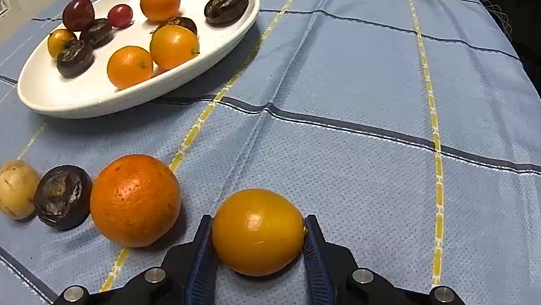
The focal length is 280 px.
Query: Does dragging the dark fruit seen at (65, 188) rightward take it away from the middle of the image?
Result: No
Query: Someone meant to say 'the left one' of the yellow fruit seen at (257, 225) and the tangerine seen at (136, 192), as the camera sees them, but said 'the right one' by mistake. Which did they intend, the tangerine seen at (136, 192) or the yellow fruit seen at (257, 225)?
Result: The tangerine
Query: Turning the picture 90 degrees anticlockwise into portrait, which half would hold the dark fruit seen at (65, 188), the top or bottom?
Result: Bottom
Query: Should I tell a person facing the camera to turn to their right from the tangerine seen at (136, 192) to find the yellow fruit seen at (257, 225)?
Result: No
